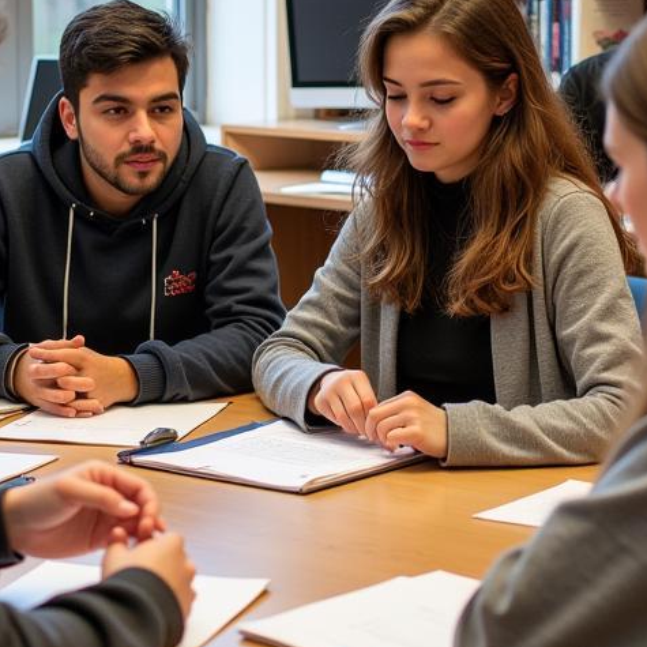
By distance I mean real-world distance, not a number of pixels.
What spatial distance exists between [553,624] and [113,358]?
1.09 meters

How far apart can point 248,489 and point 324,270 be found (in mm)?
568

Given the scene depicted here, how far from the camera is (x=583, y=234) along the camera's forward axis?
2.18 meters

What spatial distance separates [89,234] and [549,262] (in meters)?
0.73

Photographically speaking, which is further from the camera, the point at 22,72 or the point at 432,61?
the point at 22,72

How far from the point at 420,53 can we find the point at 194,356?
49 centimetres

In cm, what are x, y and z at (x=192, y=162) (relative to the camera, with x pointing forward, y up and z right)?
(262, 23, -19)

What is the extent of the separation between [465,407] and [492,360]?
24 centimetres

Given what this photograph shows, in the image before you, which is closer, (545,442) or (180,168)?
(545,442)

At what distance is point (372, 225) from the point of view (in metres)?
2.33

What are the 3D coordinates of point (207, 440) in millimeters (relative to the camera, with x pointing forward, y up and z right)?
(2098, -134, -133)

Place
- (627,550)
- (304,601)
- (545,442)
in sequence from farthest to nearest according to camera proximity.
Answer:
(545,442)
(304,601)
(627,550)

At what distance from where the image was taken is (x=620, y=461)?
1.30 metres

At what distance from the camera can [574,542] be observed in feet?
4.21

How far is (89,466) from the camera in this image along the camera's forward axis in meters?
1.54

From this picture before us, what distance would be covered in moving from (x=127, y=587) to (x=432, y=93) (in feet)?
3.36

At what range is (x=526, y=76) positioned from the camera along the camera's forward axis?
226cm

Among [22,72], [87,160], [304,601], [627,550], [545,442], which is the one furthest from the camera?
[22,72]

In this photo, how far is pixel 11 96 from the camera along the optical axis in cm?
481

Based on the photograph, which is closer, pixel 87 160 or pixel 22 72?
pixel 87 160

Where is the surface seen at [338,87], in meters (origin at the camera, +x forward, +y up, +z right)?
(4.67, 0.61, 0.04)

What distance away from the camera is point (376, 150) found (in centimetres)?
233

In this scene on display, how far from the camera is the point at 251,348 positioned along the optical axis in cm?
243
